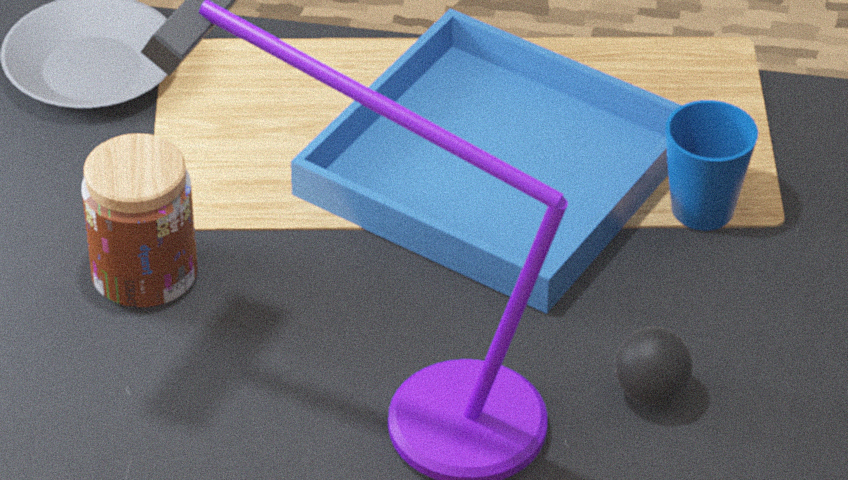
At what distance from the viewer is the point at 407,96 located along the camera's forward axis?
209.3cm

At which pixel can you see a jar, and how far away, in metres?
(139, 220), 1.853 metres

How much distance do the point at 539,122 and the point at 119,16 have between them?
373 millimetres

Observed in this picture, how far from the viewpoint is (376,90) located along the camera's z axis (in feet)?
6.72

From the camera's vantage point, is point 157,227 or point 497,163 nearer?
point 497,163

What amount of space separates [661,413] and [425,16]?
5.563ft

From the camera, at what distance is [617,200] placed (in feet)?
6.42

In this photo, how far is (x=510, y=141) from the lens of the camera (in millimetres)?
2053

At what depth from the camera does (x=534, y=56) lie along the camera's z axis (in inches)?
82.28

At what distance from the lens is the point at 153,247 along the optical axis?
1.87 metres

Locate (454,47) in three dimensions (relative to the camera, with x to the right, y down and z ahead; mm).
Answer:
(26, -162, 2139)

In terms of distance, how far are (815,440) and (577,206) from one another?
11.38 inches

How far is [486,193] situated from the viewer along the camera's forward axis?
2008 millimetres

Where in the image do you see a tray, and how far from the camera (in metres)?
[515, 122], 2.070 metres

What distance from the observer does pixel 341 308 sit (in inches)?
75.68

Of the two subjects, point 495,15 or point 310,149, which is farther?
point 495,15

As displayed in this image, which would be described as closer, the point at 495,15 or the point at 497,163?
the point at 497,163

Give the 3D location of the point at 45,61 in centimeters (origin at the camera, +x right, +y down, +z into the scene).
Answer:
(-31.7, -14.9, 212.3)

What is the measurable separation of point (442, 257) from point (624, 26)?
1571 mm
